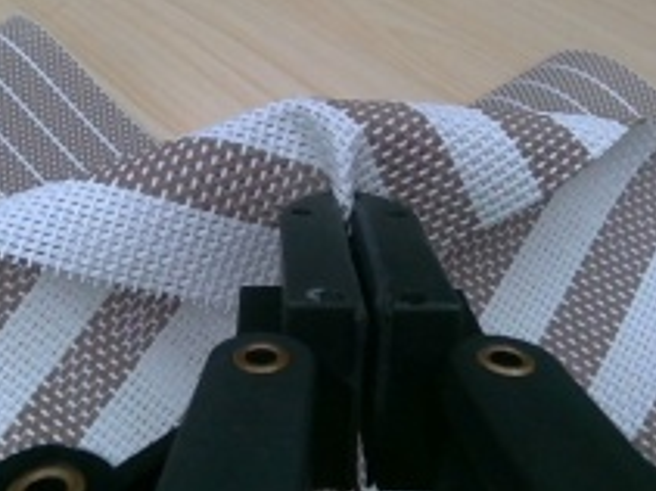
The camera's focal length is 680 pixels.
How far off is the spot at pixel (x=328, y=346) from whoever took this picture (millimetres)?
Approx. 74 millimetres.

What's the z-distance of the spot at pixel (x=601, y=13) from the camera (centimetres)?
Approx. 30.3 centimetres.

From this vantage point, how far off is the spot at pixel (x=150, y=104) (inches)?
Approx. 10.3 inches.

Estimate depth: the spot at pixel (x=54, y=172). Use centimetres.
Approx. 22.2 centimetres.

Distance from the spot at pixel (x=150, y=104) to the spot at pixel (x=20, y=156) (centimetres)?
Approx. 6.0 centimetres.

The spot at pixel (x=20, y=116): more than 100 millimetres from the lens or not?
Yep.

